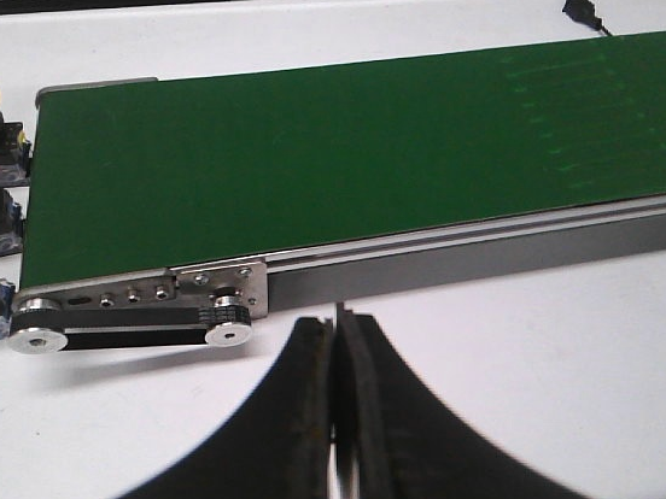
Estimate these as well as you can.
Q1. Compare point (533, 147) with point (71, 494): which one is closer to the camera?
A1. point (71, 494)

Q2. the camera and point (594, 398) less than 20 centimetres apart?
A2. no

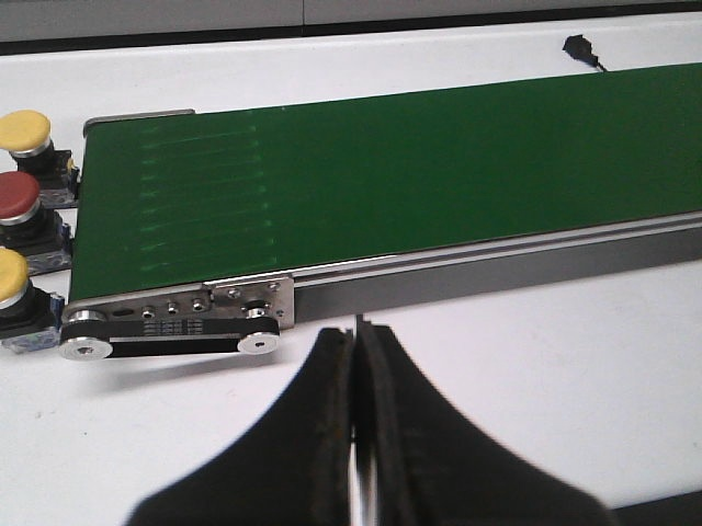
Q3. Compare point (179, 477) with point (268, 368): which one is closer to the camera?
A3. point (179, 477)

Q4. the camera and point (313, 289) less than 70 centimetres apart?
A4. yes

